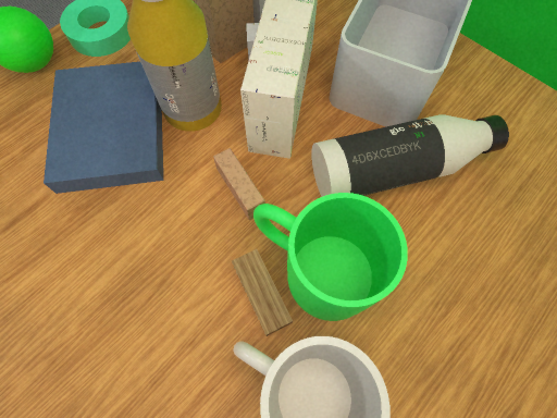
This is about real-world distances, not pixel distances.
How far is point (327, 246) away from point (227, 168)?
10.3 cm

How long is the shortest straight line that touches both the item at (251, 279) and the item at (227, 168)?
2.9 cm

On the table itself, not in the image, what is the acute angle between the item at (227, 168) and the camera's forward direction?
33°

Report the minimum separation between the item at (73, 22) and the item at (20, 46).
1.2 cm

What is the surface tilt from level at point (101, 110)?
0°

